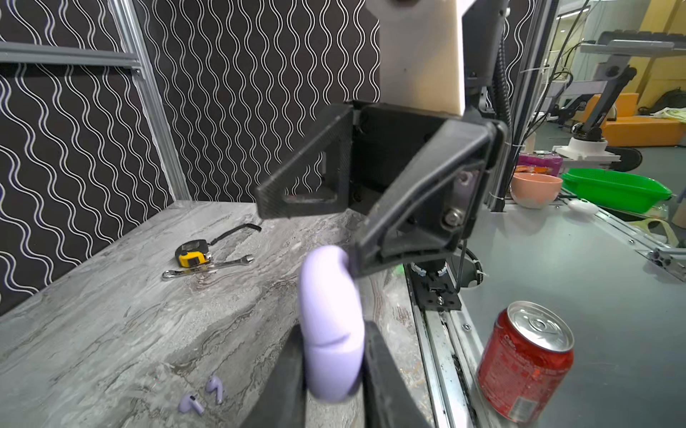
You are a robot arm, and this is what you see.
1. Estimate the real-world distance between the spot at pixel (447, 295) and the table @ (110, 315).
590 millimetres.
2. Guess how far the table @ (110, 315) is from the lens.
416 millimetres.
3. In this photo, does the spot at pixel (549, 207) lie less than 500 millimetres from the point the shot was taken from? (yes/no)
No.
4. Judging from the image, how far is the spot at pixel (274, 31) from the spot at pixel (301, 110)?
188 millimetres.
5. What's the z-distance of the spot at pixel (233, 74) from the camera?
675 millimetres.
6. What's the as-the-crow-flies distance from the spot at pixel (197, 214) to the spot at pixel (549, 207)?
1061 millimetres.
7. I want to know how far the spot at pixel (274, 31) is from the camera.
609 millimetres.
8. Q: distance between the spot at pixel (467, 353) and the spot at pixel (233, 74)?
795 millimetres.
